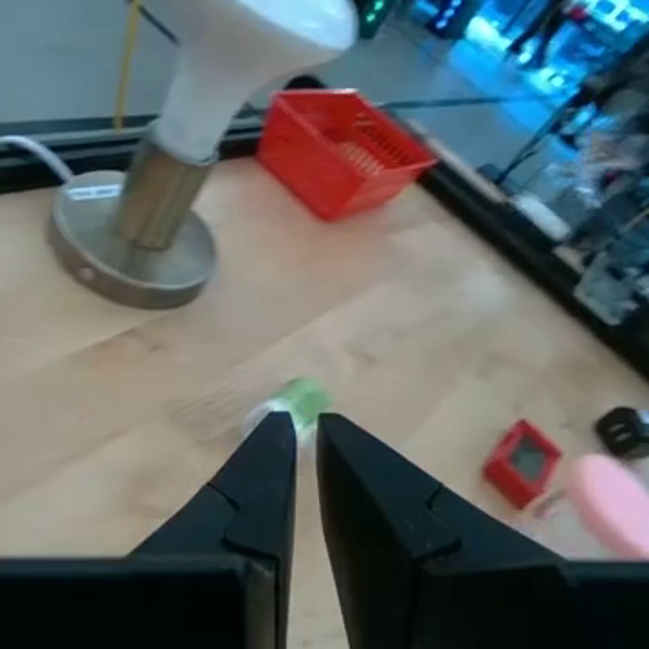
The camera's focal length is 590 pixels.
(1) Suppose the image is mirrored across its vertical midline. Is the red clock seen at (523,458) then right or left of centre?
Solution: left
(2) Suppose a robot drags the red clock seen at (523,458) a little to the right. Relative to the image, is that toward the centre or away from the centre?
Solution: away from the centre
